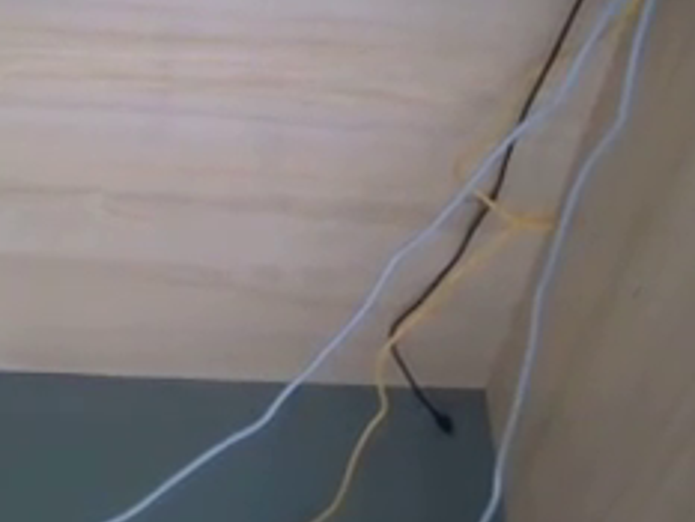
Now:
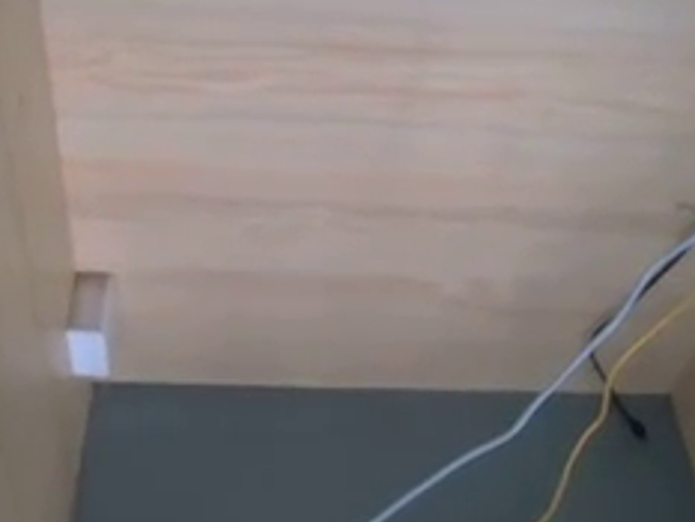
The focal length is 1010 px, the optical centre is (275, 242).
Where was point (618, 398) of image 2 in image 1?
[422, 391]
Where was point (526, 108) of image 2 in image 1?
[280, 96]
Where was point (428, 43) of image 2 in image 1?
[169, 28]
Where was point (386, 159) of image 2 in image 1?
[151, 145]
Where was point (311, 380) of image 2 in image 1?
[122, 367]
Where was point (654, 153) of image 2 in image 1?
[417, 144]
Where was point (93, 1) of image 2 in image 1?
out of view
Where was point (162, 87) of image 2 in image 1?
out of view
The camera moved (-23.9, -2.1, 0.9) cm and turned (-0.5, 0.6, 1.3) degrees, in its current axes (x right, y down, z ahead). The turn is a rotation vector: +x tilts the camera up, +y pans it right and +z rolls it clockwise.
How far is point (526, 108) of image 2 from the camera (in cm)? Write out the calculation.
In image 1: (280, 96)
Lens distortion: small
Corrected for the turn = (280, 96) rotated by (0.5, -0.6, -1.3) degrees = (266, 87)
Disparity in x = 266 − 526 = -260 px
Pixels from centre = 266 − 275 = -9 px
Depth = (focal length × move right − pixels from centre × move ahead) ÷ disparity = (1010 × (-23.9) − (-9) × 0.9) ÷ (-260) = (-24139 − (-8.1)) ÷ (-260) = -24130.9 ÷ (-260) = 92.8 cm
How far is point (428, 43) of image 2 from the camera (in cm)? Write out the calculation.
In image 1: (169, 28)
Lens distortion: small
Corrected for the turn = (169, 28) rotated by (0.5, -0.6, -1.3) degrees = (153, 21)
Disparity in x = 153 − 428 = -275 px
Pixels from centre = 153 − 275 = -122 px
Depth = (focal length × move right − pixels from centre × move ahead) ÷ disparity = (1010 × (-23.9) − (-122) × 0.9) ÷ (-275) = (-24139 − (-109.8)) ÷ (-275) = -24029.2 ÷ (-275) = 87.4 cm
